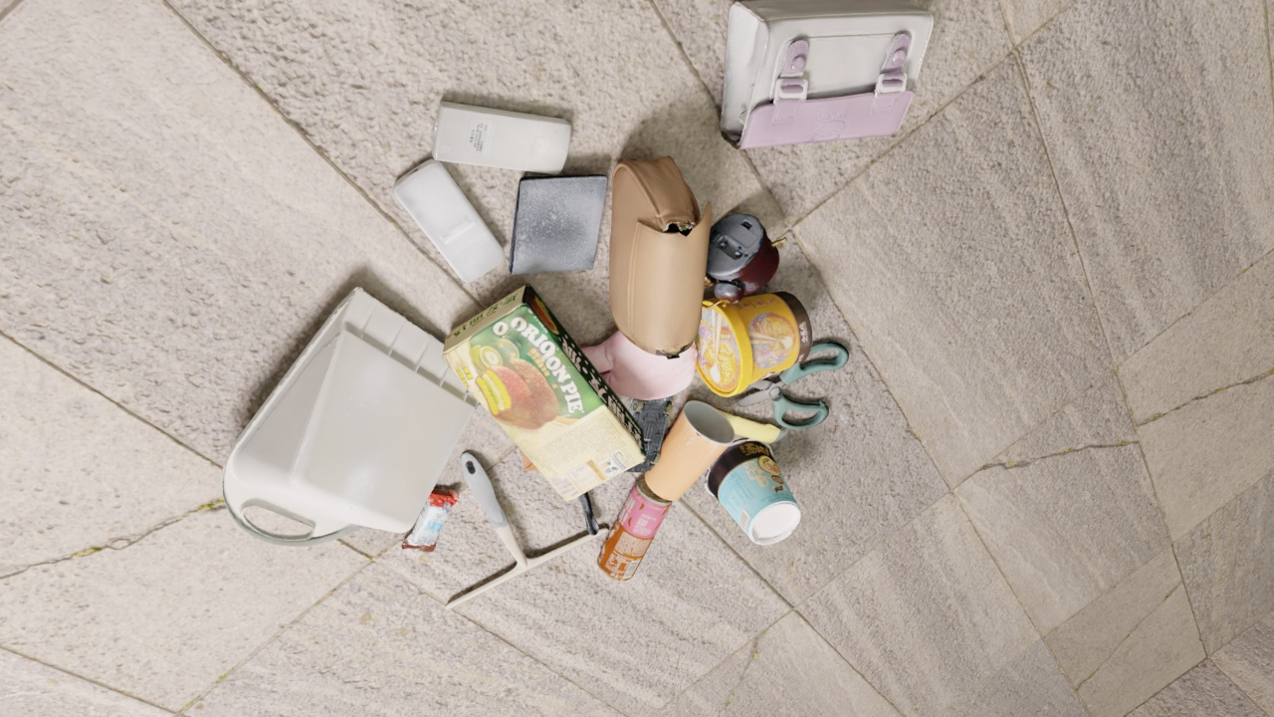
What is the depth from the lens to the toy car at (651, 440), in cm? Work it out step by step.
Edge pixels: (635, 399), (639, 473)
Physical span across the view ≈ 9.6 cm
Span in pixels = √((639 - 635)² + (473 - 399)²) = 74 px
Focal length ≈ 910 px
Depth = focal length · physical span / span in pixels = 910 · 9.6 / 74 = 118.1 cm
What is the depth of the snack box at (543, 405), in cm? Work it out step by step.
Edge pixels: (480, 312), (610, 478)
Physical span across the view ≈ 23.7 cm
Span in pixels = √((610 - 480)² + (478 - 312)²) = 211 px
Depth = focal length · physical span / span in pixels = 910 · 23.7 / 211 = 102.2 cm
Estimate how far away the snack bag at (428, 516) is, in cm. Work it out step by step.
Edge pixels: (448, 487), (417, 549)
Physical span across the view ≈ 8.7 cm
Span in pixels = √((448 - 417)² + (549 - 487)²) = 69 px
Depth = focal length · physical span / span in pixels = 910 · 8.7 / 69 = 114.7 cm
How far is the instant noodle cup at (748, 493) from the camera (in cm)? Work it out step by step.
Edge pixels: (728, 448), (776, 543)
Physical span across the view ≈ 14.8 cm
Span in pixels = √((776 - 728)² + (543 - 448)²) = 106 px
Depth = focal length · physical span / span in pixels = 910 · 14.8 / 106 = 127.1 cm
